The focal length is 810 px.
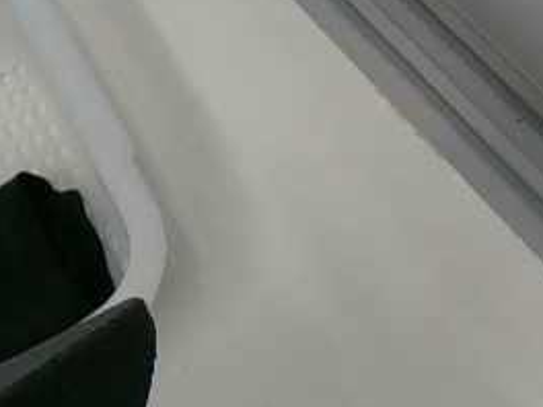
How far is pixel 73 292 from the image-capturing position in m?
0.415

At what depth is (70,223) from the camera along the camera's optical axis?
1.410 feet

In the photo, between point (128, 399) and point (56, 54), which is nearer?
point (128, 399)

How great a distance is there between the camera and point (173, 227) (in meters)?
0.452

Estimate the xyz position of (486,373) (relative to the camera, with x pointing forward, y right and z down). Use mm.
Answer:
(380, 103, 82)

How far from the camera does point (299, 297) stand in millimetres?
419

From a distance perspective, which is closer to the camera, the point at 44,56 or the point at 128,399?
the point at 128,399

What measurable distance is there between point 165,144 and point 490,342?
20.9 centimetres

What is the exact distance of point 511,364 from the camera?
378 millimetres

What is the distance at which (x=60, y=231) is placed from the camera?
0.428 meters

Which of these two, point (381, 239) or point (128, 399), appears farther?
point (381, 239)

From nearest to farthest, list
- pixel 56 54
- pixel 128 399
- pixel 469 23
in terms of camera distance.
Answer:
pixel 128 399
pixel 56 54
pixel 469 23

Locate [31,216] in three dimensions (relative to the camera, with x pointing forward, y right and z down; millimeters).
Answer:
(426, -117, 7)

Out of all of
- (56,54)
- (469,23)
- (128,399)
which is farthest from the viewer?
(469,23)

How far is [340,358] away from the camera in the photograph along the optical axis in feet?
1.320

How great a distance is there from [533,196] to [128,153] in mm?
210

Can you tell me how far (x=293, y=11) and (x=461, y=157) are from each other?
0.432 feet

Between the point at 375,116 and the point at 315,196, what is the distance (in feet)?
0.183

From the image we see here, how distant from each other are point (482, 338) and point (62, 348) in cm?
29.7

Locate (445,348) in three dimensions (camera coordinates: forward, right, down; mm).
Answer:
(389, 85, 71)

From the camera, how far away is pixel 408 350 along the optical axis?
0.394m

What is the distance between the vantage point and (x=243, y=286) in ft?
1.408

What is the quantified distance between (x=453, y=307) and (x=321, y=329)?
6.7 cm
